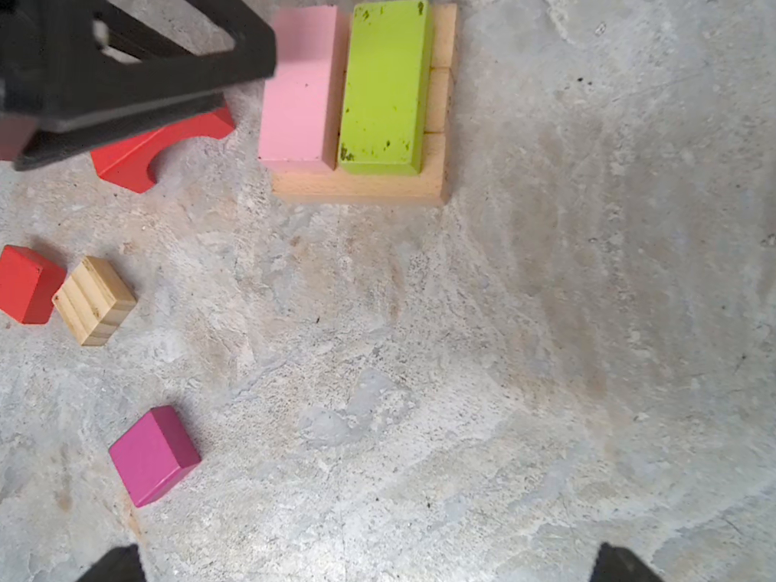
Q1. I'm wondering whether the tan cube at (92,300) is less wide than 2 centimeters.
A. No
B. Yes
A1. A

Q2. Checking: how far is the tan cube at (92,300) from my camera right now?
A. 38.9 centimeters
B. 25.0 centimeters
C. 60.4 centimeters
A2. B

